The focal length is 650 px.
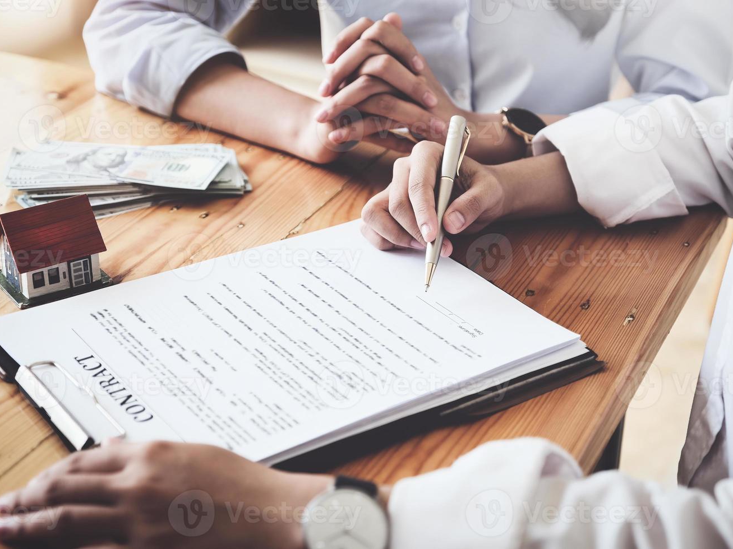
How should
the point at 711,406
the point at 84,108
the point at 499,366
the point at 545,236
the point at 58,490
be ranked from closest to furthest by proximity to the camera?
the point at 58,490 < the point at 499,366 < the point at 711,406 < the point at 545,236 < the point at 84,108

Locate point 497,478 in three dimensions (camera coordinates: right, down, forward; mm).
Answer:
(91, 142, 451)

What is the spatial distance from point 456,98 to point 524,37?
0.16 m

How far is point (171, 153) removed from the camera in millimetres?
915

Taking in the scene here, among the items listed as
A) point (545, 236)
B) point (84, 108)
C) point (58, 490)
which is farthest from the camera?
point (84, 108)

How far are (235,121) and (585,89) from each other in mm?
687

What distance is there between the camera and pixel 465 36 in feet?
3.95

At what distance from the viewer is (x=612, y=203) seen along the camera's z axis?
2.65 ft

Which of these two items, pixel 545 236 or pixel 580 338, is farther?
pixel 545 236

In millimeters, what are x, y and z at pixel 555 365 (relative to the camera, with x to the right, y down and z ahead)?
(171, 82, 587)

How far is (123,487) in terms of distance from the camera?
44 centimetres

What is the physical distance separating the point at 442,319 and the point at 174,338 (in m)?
0.25

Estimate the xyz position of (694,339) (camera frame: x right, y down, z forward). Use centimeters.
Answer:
(103, 21, 203)

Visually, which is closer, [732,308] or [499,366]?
[499,366]

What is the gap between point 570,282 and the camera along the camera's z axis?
0.72m

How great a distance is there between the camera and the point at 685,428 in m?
1.70

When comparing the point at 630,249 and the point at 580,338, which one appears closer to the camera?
the point at 580,338

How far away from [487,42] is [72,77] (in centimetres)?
75

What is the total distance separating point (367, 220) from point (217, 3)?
31.2 inches

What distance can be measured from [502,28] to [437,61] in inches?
5.3

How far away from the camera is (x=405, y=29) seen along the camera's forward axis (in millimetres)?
1248

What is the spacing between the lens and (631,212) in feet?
2.65

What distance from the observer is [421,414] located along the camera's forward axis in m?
0.53
